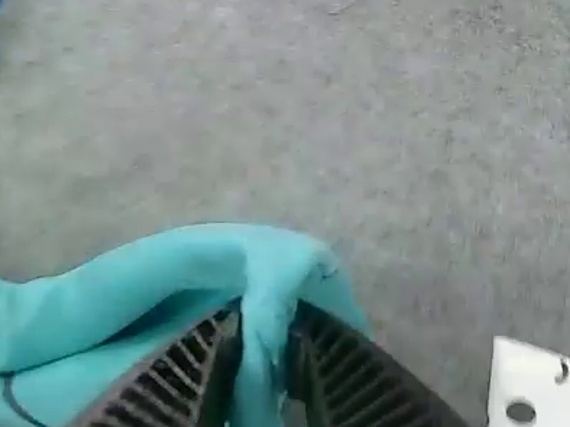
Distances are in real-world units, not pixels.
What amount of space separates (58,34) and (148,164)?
8.8 cm

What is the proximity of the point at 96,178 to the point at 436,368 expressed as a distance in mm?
178

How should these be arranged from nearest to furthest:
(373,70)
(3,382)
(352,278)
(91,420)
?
1. (91,420)
2. (3,382)
3. (352,278)
4. (373,70)

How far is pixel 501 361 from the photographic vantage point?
26.8cm

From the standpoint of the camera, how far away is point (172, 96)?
1.077 ft

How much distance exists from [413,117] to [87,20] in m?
0.173

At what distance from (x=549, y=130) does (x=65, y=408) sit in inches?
9.84

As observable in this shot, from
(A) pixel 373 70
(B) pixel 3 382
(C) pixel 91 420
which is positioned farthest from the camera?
(A) pixel 373 70

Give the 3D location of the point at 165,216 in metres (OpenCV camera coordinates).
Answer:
(-0.055, 0.001, 0.306)

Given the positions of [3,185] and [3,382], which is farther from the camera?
[3,185]

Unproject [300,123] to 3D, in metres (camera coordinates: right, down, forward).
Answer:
(0.007, -0.044, 0.323)

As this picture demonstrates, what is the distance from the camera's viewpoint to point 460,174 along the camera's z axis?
0.313m

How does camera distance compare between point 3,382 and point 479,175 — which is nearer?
point 3,382

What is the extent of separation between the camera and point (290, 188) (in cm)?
31.0

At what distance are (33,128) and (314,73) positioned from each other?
13.9 cm

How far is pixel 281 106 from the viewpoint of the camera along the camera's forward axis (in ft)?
1.071

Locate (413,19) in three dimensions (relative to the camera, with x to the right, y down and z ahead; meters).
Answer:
(0.067, -0.101, 0.345)

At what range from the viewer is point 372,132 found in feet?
1.053

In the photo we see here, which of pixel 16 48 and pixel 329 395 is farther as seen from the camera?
pixel 16 48

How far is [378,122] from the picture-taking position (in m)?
0.323

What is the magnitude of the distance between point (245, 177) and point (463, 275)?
111 millimetres

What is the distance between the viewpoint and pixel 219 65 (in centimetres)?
33.5

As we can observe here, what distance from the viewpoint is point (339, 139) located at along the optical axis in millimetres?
320
